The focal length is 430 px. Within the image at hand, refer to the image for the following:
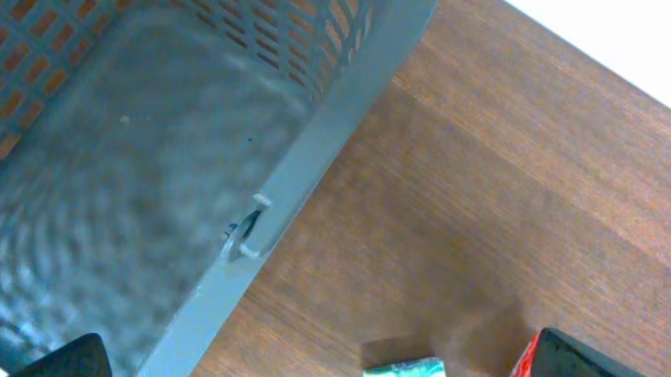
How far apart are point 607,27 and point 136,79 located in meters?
0.47

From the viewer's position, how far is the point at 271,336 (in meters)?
0.42

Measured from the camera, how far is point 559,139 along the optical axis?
46.4 centimetres

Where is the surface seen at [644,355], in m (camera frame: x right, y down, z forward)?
(0.312, 0.168, 0.435)

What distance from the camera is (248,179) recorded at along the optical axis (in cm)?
41.0

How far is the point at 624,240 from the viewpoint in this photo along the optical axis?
45.1cm

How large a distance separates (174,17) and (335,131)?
337 millimetres

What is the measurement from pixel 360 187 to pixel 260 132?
0.12m

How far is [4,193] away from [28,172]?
2.9 centimetres

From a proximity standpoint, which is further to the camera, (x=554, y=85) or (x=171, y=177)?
(x=554, y=85)

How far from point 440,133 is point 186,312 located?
35.8cm

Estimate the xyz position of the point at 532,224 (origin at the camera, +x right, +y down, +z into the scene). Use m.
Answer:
(0.203, 0.037, 0.449)

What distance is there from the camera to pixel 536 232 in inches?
17.64

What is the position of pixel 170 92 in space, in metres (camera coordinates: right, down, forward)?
(-0.160, -0.092, 0.416)

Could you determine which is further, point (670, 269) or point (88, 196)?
point (670, 269)

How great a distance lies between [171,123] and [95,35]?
4.18 inches

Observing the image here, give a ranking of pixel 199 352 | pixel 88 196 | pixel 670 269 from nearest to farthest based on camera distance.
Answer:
pixel 199 352
pixel 88 196
pixel 670 269

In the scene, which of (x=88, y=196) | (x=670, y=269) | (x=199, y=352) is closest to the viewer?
(x=199, y=352)

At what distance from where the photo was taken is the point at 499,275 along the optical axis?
0.44 meters

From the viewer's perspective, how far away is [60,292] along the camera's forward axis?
0.39 metres

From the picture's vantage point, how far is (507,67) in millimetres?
473

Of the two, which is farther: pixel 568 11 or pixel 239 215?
pixel 568 11

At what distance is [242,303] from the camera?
42.5 cm
